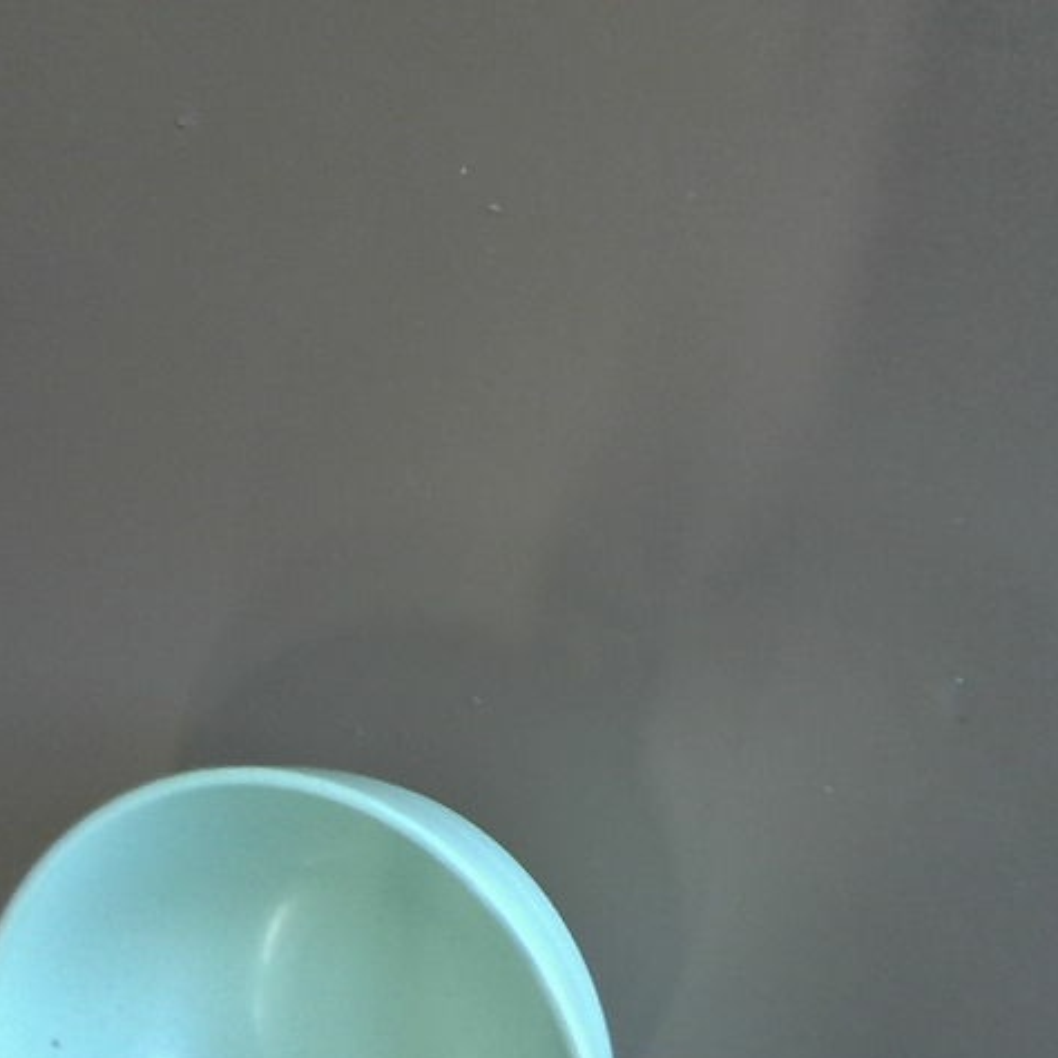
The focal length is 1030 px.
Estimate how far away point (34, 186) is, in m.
0.269
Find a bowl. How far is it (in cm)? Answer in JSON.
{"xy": [239, 916], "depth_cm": 22.2}
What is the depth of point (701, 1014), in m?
0.222
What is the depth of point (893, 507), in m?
0.215
